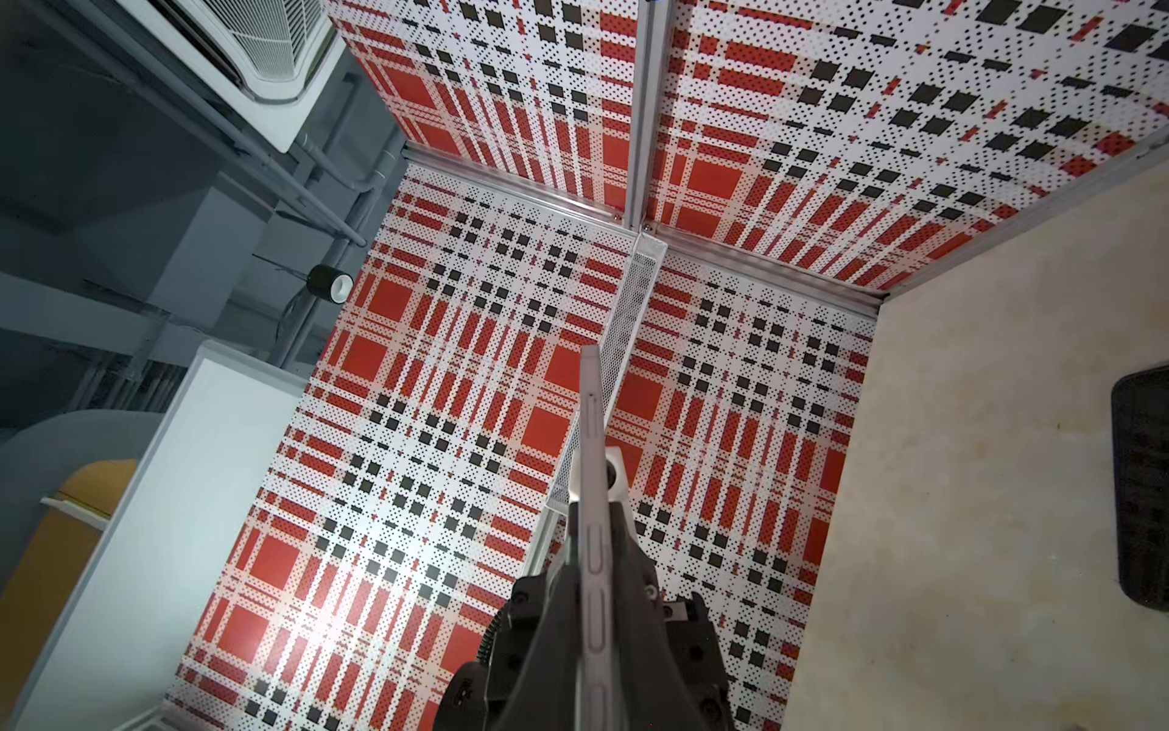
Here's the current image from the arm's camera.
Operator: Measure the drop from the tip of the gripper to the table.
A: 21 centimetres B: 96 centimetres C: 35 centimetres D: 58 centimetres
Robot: C
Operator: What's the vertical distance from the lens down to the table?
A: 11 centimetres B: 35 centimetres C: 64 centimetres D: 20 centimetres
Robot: B
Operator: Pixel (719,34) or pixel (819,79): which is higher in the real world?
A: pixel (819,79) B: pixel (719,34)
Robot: B
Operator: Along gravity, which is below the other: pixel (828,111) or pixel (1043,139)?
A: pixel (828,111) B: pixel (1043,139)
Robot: B
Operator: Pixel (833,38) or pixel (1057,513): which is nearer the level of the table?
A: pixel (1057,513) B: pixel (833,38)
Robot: A
